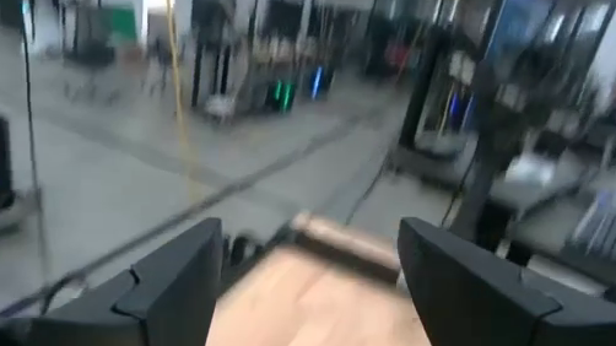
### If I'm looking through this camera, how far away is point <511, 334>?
6.7 cm

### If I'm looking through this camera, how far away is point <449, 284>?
8.4 cm

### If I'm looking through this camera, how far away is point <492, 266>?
7.8 cm

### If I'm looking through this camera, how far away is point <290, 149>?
408.4 cm

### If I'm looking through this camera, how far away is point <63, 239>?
206.3 cm

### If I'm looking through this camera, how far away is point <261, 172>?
341.7 cm

